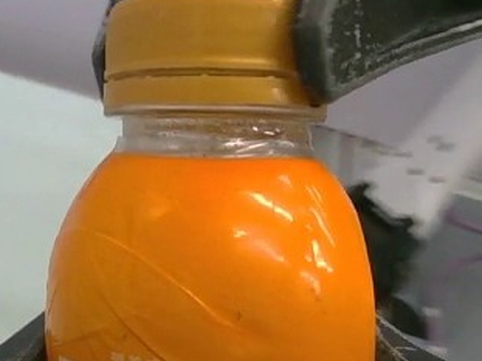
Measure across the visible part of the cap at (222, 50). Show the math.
True size ~ 3.1 cm
Opposite edges: (106, 49), (292, 52)
Size in pixels = sqrt((292 - 106)**2 + (52 - 49)**2) = 186 px
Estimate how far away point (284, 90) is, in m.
0.10
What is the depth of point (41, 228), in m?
0.61
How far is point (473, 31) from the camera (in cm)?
13.6
